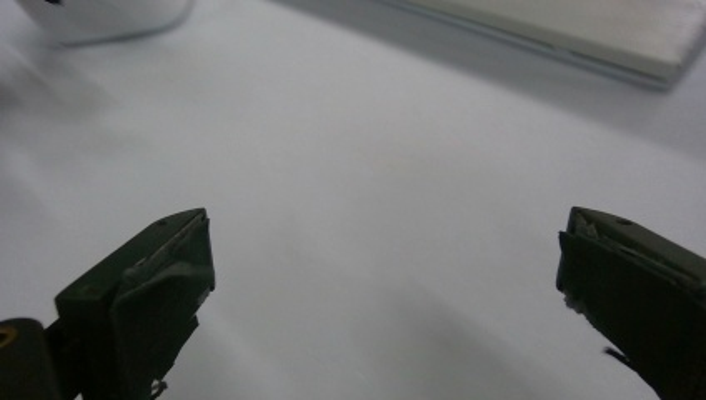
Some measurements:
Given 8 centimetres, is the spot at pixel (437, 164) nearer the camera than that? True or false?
False

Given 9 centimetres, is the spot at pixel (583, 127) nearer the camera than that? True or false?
False

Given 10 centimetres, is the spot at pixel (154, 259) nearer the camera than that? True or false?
True

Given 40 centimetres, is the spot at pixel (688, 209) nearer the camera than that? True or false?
True

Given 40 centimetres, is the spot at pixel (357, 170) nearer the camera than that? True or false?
True

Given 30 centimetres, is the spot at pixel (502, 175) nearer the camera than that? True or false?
True

